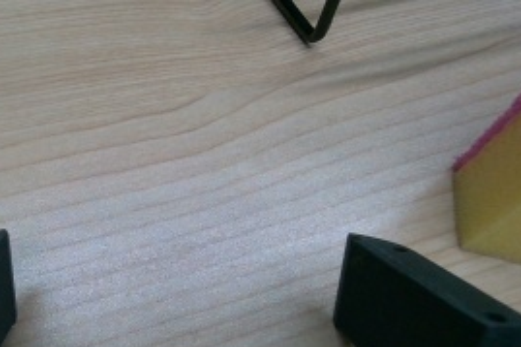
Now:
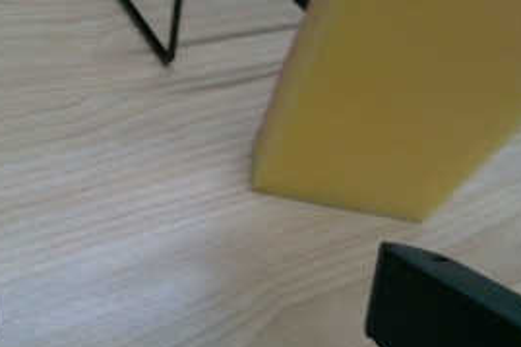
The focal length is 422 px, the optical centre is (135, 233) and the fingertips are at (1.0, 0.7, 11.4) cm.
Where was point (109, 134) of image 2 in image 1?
[239, 153]
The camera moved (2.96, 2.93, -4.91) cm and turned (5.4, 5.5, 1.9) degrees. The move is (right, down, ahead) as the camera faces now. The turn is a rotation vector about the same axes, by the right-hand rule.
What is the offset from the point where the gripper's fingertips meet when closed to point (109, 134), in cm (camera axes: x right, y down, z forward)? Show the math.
Same point in image 1: (239, 153)
Lens distortion: small
Without the rotation = (239, 153) rotated by (-5.4, -5.5, -1.9) degrees = (194, 192)
Parallax in x = 194 - 109 = 85 px
Pixels from centre = 194 - 135 = 59 px
Depth = (focal length × move right - pixels from centre × move ahead) / parallax = (422 × 2.96 - 59 × (-4.91)) / 85 = (1249.12 - (-289.69)) / 85 = 1538.81 / 85 = 18.1 cm
Right of the camera = (x - centre x) × depth / focal length = (109 - 135) × 18.1 / 422 = -1.1 cm
Down from the camera = (y - centre y) × depth / focal length = (134 - 233) × 18.1 / 422 = -4.2 cm
Offset = (right, down, depth) - fingertips = (-1.1, -4.2, 18.1) - (1.0, 0.7, 11.4) = (-2.1, -4.9, 6.7) cm
Between the fingers? no
